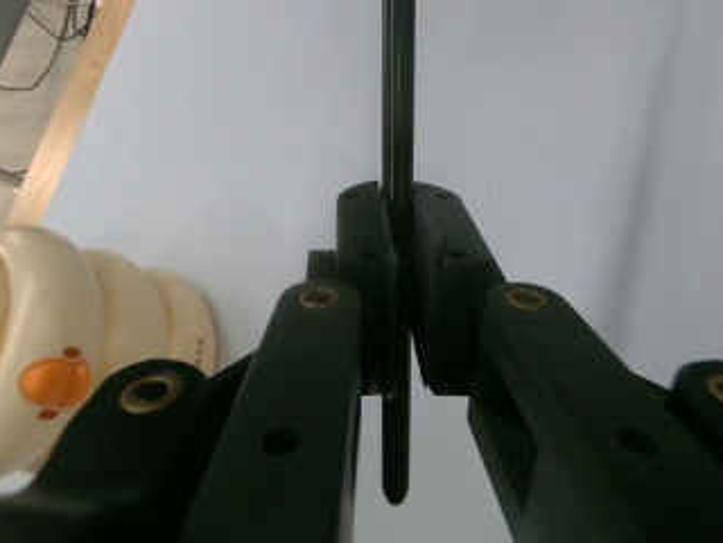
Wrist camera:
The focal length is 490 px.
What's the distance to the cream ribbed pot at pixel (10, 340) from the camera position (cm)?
17
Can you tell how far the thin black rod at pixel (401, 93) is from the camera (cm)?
10
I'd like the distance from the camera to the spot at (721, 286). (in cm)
16
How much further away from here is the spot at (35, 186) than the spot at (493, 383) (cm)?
36
